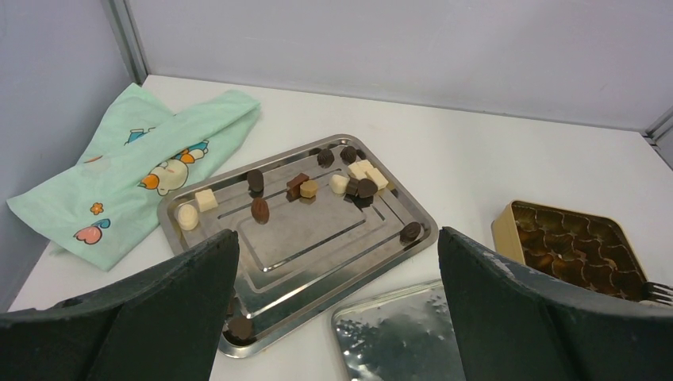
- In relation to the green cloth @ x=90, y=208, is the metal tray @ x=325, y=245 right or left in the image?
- Right.
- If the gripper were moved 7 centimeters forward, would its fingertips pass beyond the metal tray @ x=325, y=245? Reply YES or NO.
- NO.
